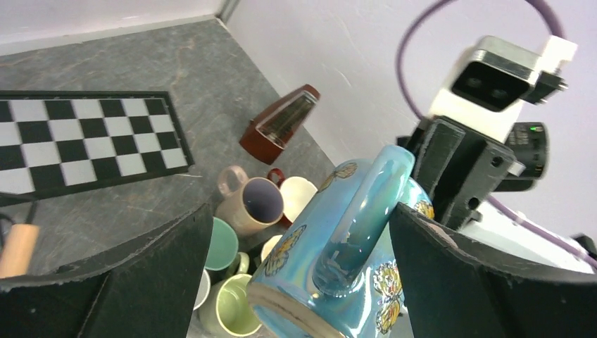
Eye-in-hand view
### whats closer to the camera point (x=177, y=153) or the black-and-white checkered board seen at (x=84, y=141)
[a] point (x=177, y=153) [b] the black-and-white checkered board seen at (x=84, y=141)
[b] the black-and-white checkered board seen at (x=84, y=141)

### whats closer to the camera the handle seen at (x=362, y=211) or point (x=505, y=173)
[a] point (x=505, y=173) [b] the handle seen at (x=362, y=211)
[b] the handle seen at (x=362, y=211)

### whats closer to the camera point (x=99, y=122) or point (x=548, y=126)
[a] point (x=99, y=122) [b] point (x=548, y=126)
[a] point (x=99, y=122)

### whats closer to the camera point (x=399, y=166) or the brown metronome seen at (x=278, y=123)
[a] the brown metronome seen at (x=278, y=123) [b] point (x=399, y=166)
[b] point (x=399, y=166)

